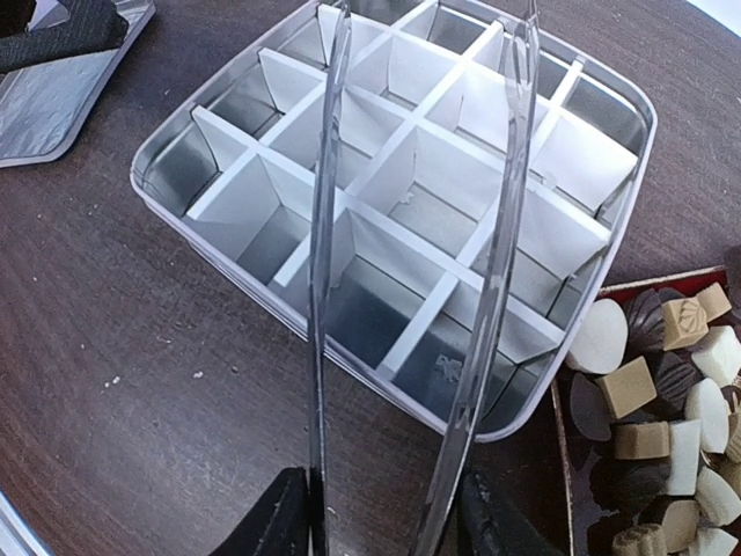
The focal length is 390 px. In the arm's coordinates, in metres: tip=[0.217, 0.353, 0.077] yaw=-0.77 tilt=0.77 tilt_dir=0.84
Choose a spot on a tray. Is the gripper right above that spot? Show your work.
Tray: at (423, 74)
Spot straight below the gripper: (389, 458)
Gap right in the picture ~ 0.022 m
Gap up in the picture ~ 0.171 m
Picture right, in the arm's axes = (cos(yaw), sin(yaw)) = (cos(-0.77), sin(-0.77)) = (0.718, -0.696)
Picture up, in the arm's axes = (-sin(yaw), cos(yaw)) = (0.696, 0.718)
Move = gap right * picture right + gap up * picture up = 0.022 * (0.718, -0.696) + 0.171 * (0.696, 0.718) = (0.135, 0.107) m
Goal = tip + move = (0.217, 0.353) + (0.135, 0.107) = (0.352, 0.460) m
Distance to move = sqrt(0.135**2 + 0.107**2) = 0.172 m
Lined up (within 0.02 m)? 0.172 >= 0.02, so no
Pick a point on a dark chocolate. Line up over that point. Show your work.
Dark chocolate: at (675, 375)
Spot straight below the gripper: (389, 458)
Gap right in the picture ~ 0.134 m
Gap up in the picture ~ 0.023 m
Picture right, in the arm's axes = (cos(yaw), sin(yaw)) = (cos(-0.77), sin(-0.77)) = (0.718, -0.696)
Picture up, in the arm's axes = (-sin(yaw), cos(yaw)) = (0.696, 0.718)
Move = gap right * picture right + gap up * picture up = 0.134 * (0.718, -0.696) + 0.023 * (0.696, 0.718) = (0.112, -0.077) m
Goal = tip + move = (0.217, 0.353) + (0.112, -0.077) = (0.329, 0.276) m
Distance to move = sqrt(0.112**2 + (-0.077)**2) = 0.136 m
Lined up to begin with (within 0.02 m)? 0.136 >= 0.02, so no
